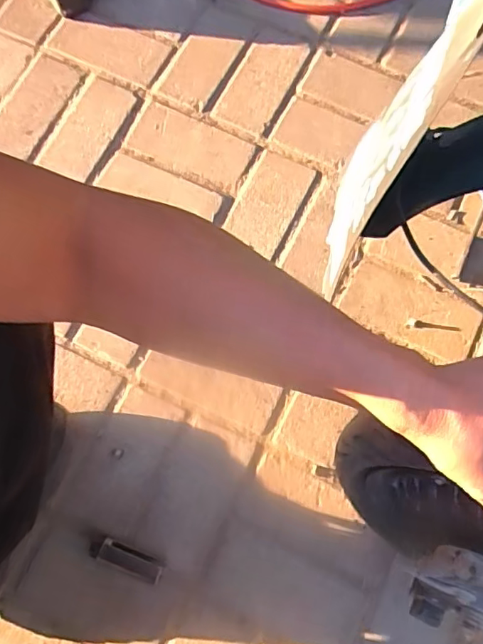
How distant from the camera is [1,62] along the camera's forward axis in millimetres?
910

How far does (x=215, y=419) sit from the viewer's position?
68.9 centimetres

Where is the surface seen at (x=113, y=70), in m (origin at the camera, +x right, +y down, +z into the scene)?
(-0.195, -0.386, 0.878)

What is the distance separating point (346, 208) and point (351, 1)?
24.48 inches

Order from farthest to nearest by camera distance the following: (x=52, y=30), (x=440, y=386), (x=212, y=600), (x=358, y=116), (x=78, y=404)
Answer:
(x=52, y=30), (x=358, y=116), (x=78, y=404), (x=212, y=600), (x=440, y=386)

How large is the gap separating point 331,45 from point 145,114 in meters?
0.309

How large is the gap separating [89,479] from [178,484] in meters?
0.112

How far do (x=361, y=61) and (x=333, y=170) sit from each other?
20.1 cm

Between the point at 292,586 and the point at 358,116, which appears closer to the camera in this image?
the point at 292,586

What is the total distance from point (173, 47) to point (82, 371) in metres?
0.533

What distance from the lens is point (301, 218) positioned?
2.520ft

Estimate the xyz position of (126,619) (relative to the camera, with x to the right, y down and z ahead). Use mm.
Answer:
(-134, 351, 614)

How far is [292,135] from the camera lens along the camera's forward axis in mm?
820

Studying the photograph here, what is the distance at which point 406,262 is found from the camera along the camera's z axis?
29.33 inches

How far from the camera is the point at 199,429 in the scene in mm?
688

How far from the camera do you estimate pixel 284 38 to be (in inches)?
34.63

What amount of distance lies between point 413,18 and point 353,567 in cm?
82.7

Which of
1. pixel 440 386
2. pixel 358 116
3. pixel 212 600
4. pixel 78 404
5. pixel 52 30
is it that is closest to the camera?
pixel 440 386

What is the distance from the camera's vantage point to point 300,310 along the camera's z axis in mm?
323

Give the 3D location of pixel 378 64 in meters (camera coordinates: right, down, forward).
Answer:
(0.214, -0.396, 0.853)

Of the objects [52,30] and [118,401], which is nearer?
[118,401]

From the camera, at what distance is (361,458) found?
45.8cm

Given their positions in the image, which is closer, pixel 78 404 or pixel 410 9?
pixel 78 404
